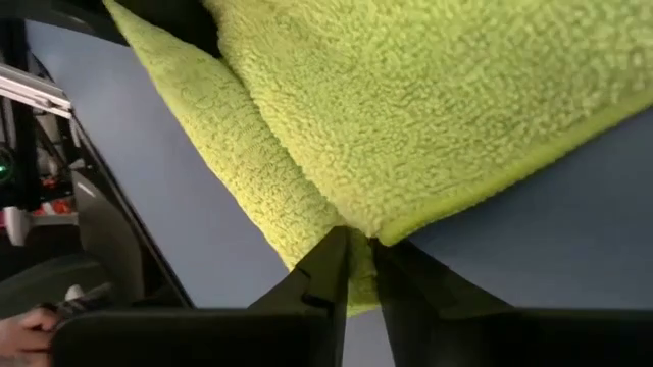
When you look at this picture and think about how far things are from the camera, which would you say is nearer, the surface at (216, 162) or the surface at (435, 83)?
The surface at (435, 83)
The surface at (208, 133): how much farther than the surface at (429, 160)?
Around 2.4 cm
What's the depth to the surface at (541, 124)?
Around 8.8 cm
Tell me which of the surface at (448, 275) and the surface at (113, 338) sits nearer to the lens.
The surface at (113, 338)
